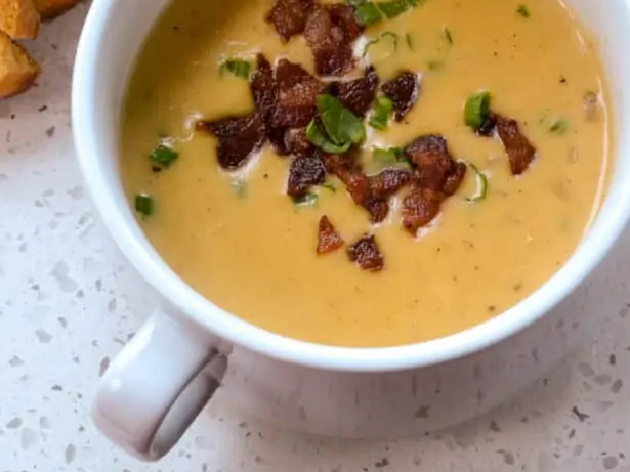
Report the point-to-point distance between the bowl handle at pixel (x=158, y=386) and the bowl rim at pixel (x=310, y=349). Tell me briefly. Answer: approx 0.03 m
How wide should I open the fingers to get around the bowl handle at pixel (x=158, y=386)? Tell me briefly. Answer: The bowl handle at pixel (x=158, y=386): about 0.02 m.
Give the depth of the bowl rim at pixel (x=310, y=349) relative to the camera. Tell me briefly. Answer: Estimated at 0.44 m.
